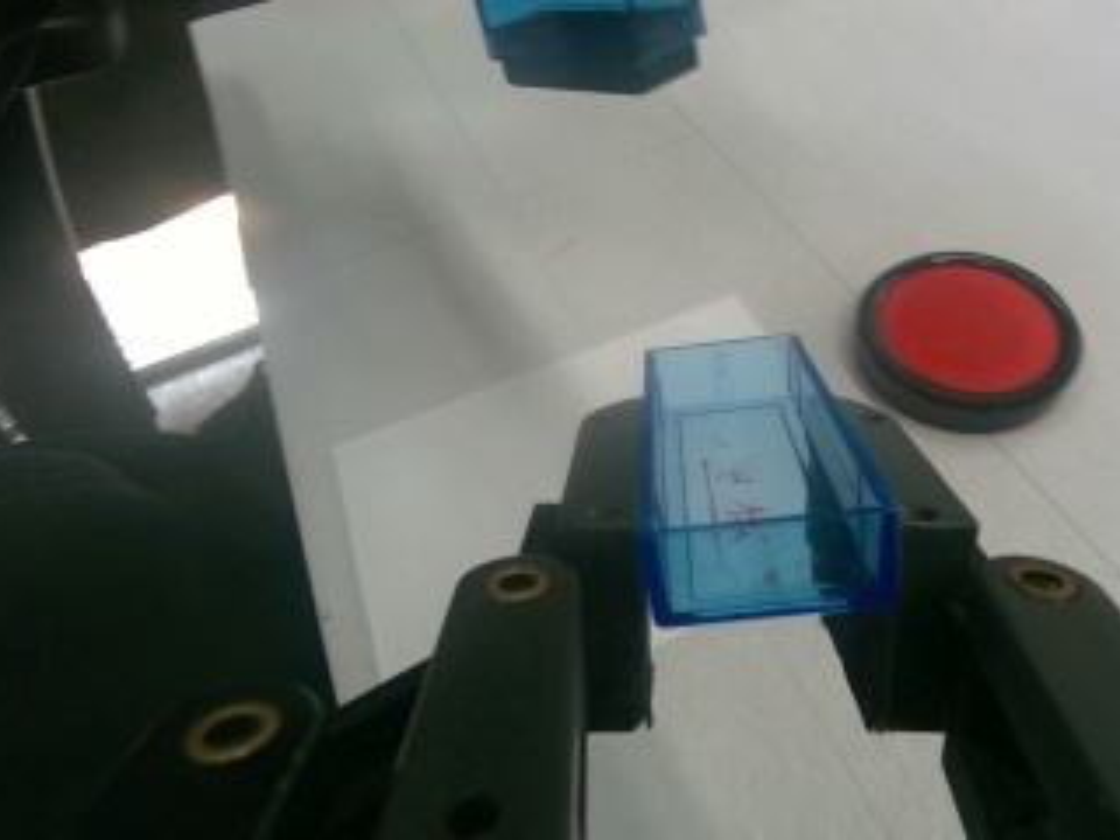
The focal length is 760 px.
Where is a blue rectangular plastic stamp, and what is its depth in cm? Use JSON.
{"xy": [761, 561], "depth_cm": 7.6}
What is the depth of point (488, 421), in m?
0.25
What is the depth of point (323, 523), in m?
0.23
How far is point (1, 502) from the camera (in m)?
0.23
